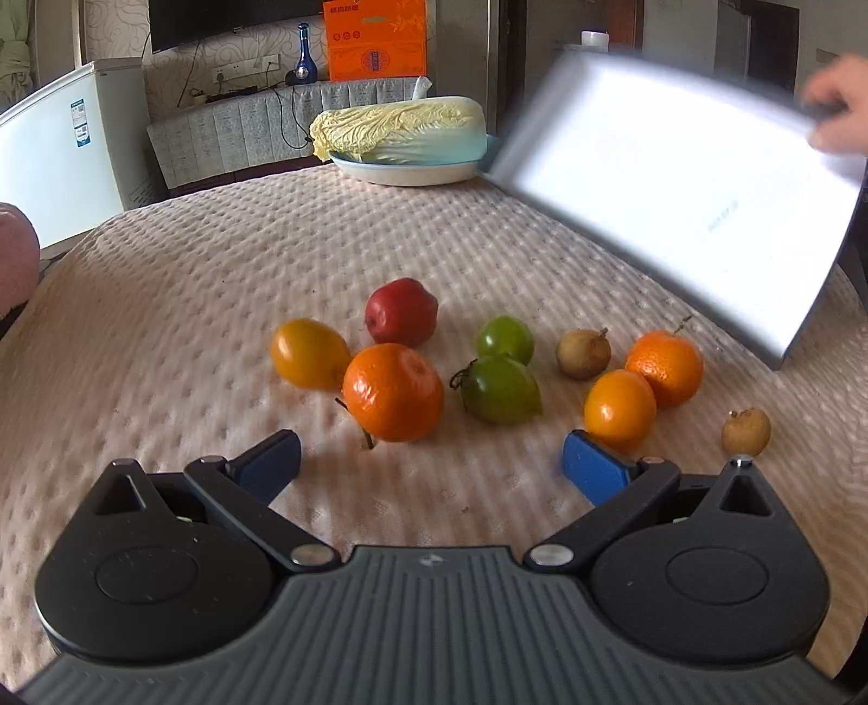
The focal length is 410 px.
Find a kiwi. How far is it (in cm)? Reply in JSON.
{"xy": [584, 353], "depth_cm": 17.4}
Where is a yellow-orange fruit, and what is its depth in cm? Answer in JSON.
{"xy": [307, 353], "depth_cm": 16.2}
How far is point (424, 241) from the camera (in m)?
0.294
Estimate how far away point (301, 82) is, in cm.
151.6
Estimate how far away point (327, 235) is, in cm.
30.8
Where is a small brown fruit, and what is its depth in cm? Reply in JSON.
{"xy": [746, 430], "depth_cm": 13.2}
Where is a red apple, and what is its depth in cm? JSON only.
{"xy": [401, 310], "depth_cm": 18.6}
